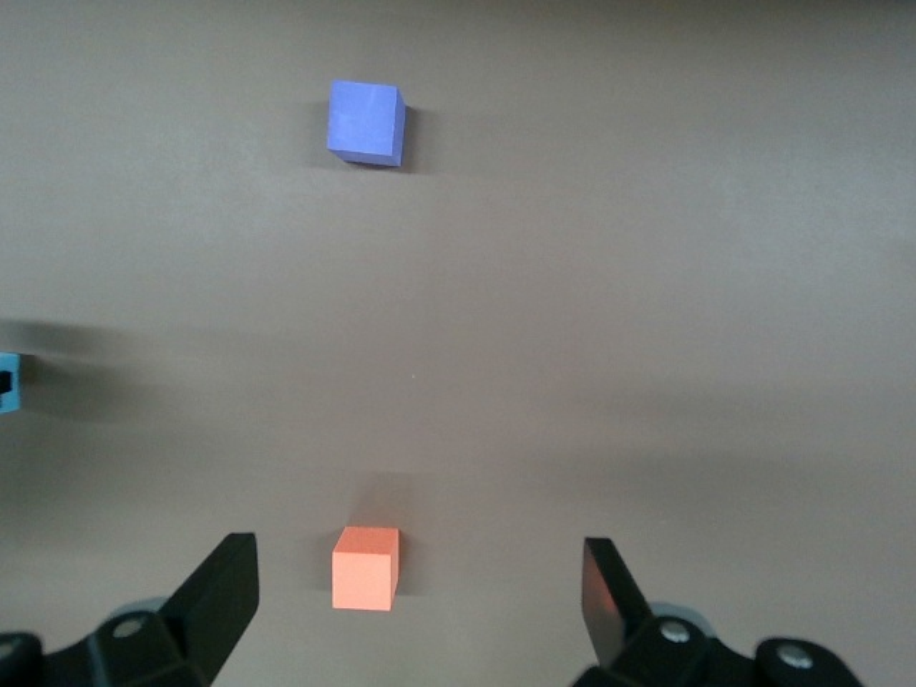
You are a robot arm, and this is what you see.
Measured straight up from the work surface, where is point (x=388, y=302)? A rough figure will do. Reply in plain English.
Measured up from the work surface, point (x=388, y=302) is at 0 mm.
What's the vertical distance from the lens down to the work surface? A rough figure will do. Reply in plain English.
The camera is 580 mm above the work surface.
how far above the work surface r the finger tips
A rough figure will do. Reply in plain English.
To bring its tips level with the work surface, the hand must descend 427 mm.
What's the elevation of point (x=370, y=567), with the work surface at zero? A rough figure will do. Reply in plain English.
Point (x=370, y=567) is 56 mm above the work surface.
